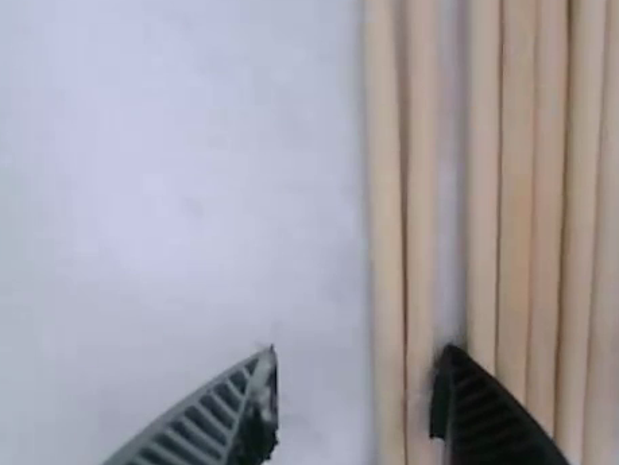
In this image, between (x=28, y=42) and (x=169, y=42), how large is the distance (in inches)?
1.24

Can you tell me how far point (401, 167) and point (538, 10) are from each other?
38mm

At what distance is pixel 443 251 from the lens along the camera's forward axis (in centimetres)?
13.1

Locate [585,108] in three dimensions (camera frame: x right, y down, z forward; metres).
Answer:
(0.053, -0.024, 0.118)

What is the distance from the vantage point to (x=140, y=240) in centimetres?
14.2

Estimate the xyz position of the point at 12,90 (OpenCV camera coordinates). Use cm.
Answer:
(-6.6, -3.1, 13.9)

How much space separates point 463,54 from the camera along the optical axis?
12.2cm

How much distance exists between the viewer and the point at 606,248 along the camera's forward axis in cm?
12.4

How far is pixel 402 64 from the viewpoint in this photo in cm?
12.3

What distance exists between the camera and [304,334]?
0.141 m

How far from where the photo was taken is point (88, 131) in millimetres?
138

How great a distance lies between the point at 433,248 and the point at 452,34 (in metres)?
0.043

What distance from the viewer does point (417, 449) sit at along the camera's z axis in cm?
13.7
